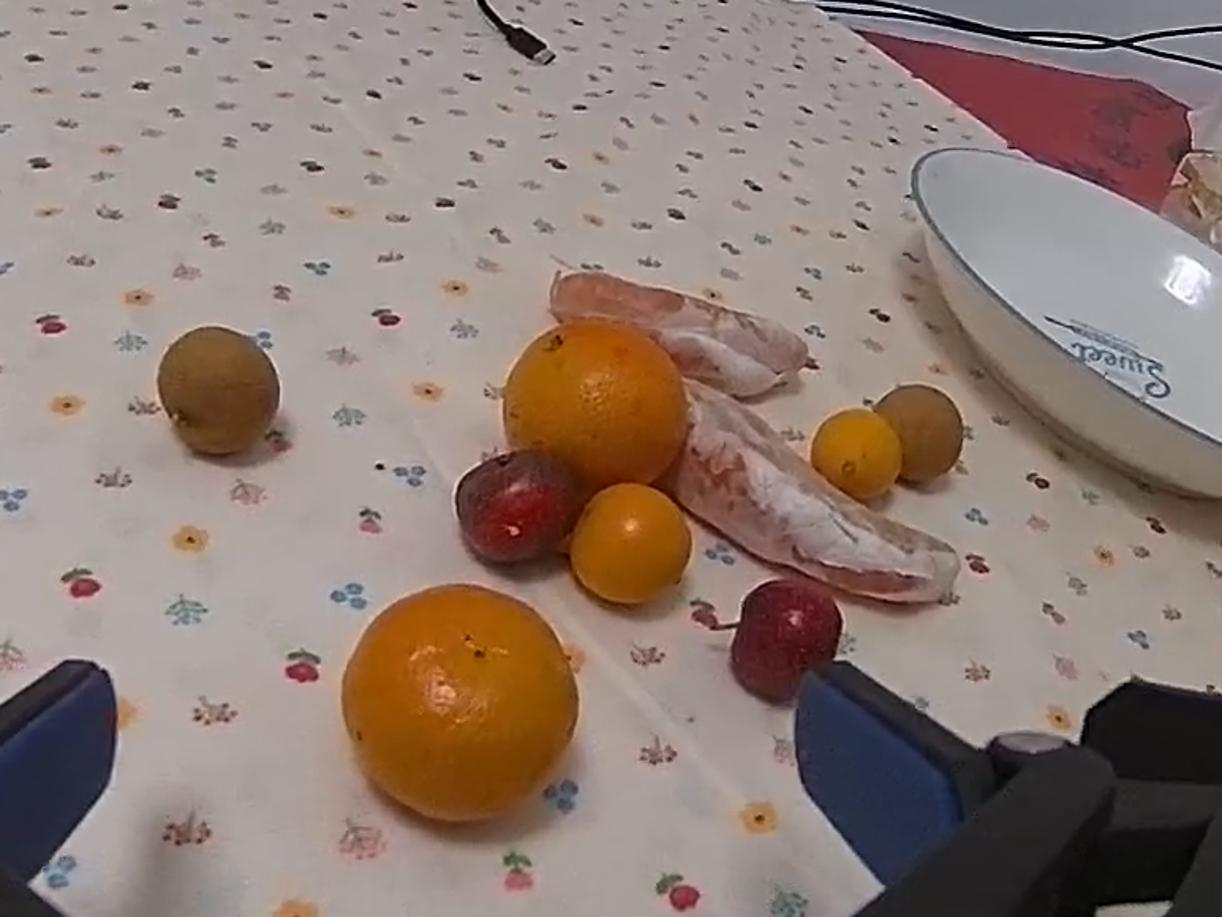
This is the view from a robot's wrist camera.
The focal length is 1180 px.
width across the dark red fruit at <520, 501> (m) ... 0.027
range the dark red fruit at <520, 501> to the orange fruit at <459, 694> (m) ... 0.063
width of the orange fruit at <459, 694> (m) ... 0.038
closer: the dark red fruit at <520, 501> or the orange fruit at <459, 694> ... orange fruit
